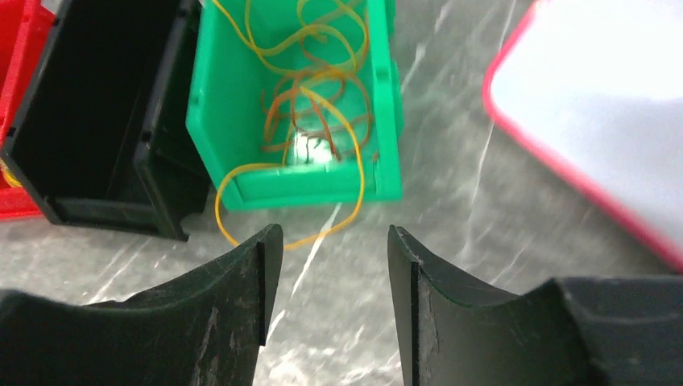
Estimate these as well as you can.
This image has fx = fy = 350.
Which image half, right or left, should the arm drop a lid in so it is on the other side from the part of the pink-framed whiteboard located at 584,76? Format: JSON Answer: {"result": "left"}
If the robot turns its camera a little to the left, does the pink-framed whiteboard located at 584,76 move toward the middle of the view? Format: JSON Answer: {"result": "no"}
Should the camera pan right to bring the black bin located at 101,156 to the centre of the shot? Format: JSON Answer: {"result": "no"}
